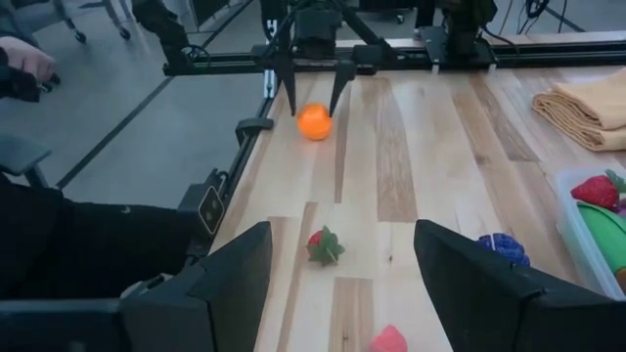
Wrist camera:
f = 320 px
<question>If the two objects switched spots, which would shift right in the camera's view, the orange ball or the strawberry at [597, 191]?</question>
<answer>the orange ball</answer>
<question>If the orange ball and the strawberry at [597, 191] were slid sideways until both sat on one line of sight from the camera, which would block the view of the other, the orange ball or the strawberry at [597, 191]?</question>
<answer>the strawberry</answer>
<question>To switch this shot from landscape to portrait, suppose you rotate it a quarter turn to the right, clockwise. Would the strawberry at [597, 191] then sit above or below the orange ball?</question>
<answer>below</answer>
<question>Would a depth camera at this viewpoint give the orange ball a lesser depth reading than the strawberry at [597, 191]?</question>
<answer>no</answer>
